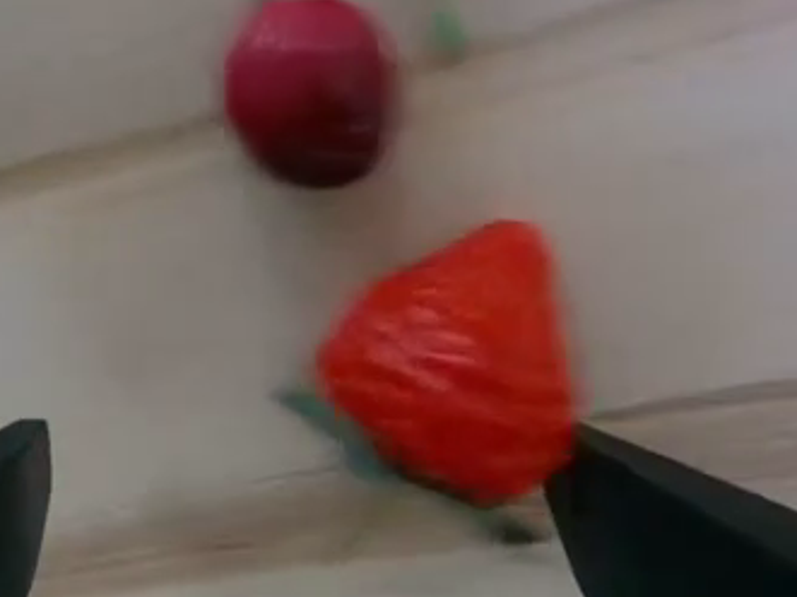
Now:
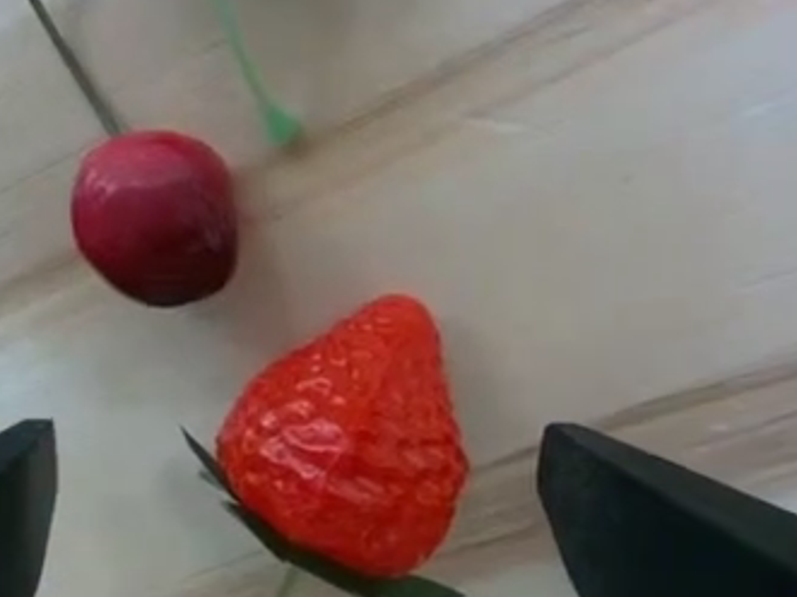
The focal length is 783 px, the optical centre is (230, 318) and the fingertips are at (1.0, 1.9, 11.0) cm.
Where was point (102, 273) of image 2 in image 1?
[242, 137]
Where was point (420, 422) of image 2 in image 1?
[540, 345]
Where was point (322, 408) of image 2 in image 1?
[451, 318]
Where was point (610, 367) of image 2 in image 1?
[699, 347]
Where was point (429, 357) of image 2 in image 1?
[552, 286]
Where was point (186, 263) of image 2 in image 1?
[342, 141]
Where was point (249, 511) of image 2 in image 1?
[350, 414]
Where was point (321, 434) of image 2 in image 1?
[449, 344]
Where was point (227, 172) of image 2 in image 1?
[394, 58]
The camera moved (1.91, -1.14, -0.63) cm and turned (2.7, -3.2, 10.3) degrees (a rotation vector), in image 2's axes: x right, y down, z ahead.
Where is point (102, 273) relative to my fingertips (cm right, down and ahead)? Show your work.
Match in image 1: (242, 137)
Lens distortion: small
Corrected for the turn = (242, 137) rotated by (-2.7, 3.2, -10.3) degrees = (256, 172)
Shift in x = 256 - 102 = 154 px
Pixels from centre = 256 - 230 = 26 px
Depth = (focal length * move right - pixels from centre * move ahead) / shift = (783 * 1.91 - 26 * (-0.63)) / 154 = (1495.53 - (-16.38)) / 154 = 1511.91 / 154 = 9.8 cm
Right of the camera = (x - centre x) * depth / focal length = (102 - 230) * 9.8 / 783 = -1.6 cm
Down from the camera = (y - centre y) * depth / focal length = (273 - 318) * 9.8 / 783 = -0.6 cm
Offset = (right, down, depth) - fingertips = (-1.6, -0.6, 9.8) - (1.0, 1.9, 11.0) = (-2.6, -2.5, -1.2) cm
If I closed now, would that point be between the fingertips? no
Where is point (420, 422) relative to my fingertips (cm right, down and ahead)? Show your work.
Match in image 1: (540, 345)
Lens distortion: small
Corrected for the turn = (540, 345) rotated by (-2.7, 3.2, -10.3) degrees = (595, 322)
Shift in x = 595 - 420 = 175 px
Pixels from centre = 595 - 230 = 365 px
Depth = (focal length * move right - pixels from centre * move ahead) / shift = (783 * 1.91 - 365 * (-0.63)) / 175 = (1495.53 - (-229.95)) / 175 = 1725.48 / 175 = 9.9 cm
Right of the camera = (x - centre x) * depth / focal length = (420 - 230) * 9.9 / 783 = 2.4 cm
Down from the camera = (y - centre y) * depth / focal length = (422 - 318) * 9.9 / 783 = 1.3 cm
Offset = (right, down, depth) - fingertips = (2.4, 1.3, 9.9) - (1.0, 1.9, 11.0) = (1.4, -0.6, -1.1) cm
If I closed now, would that point be between the fingertips? yes
